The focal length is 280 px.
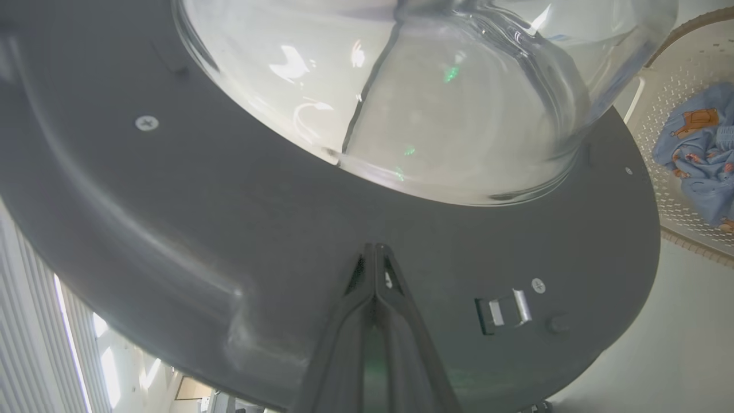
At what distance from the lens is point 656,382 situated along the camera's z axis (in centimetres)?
39.1

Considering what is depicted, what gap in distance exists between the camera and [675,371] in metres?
0.37

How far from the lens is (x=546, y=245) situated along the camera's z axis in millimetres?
146

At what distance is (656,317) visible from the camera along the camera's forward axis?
40.9cm

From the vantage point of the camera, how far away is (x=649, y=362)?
1.329ft

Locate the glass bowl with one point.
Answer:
[413, 86]

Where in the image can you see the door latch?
(504, 313)
